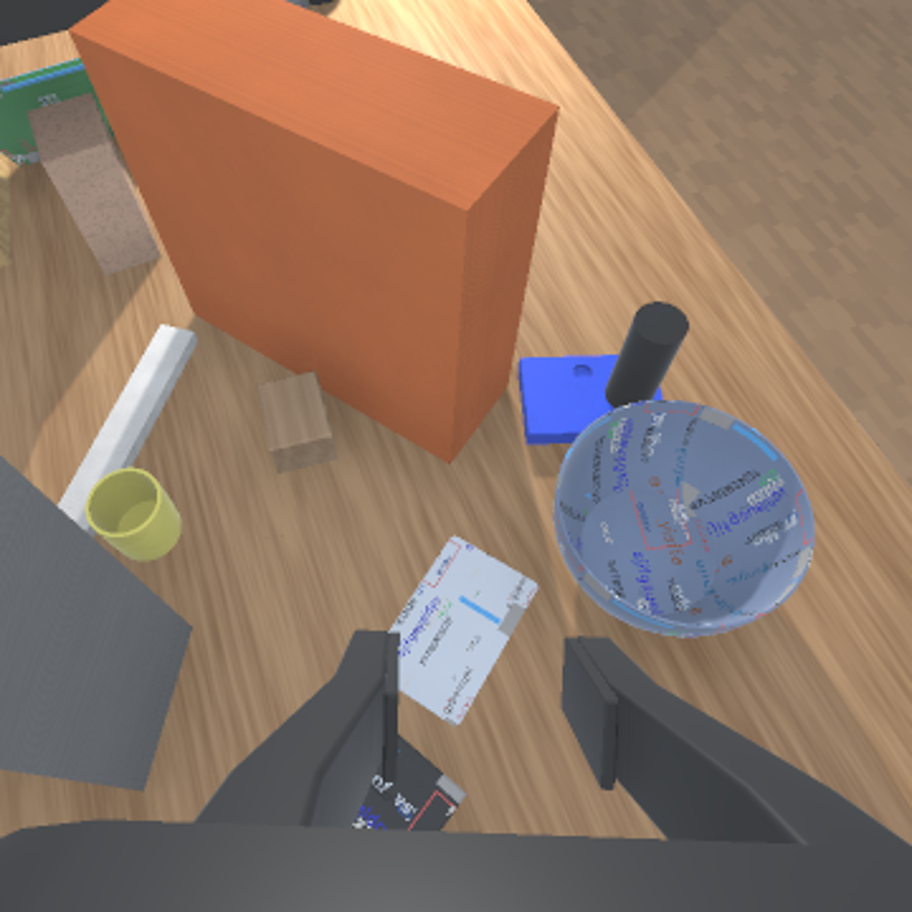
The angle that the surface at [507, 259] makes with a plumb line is 0°.
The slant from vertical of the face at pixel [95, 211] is 0°.
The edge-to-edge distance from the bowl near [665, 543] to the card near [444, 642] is 2.3 cm.
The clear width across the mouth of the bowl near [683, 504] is 11.3 cm.
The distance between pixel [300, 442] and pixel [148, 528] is 9.2 cm.
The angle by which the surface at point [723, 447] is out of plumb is 11°.
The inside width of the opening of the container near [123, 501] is 3.6 cm.
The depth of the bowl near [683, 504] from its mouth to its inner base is 5.8 cm.
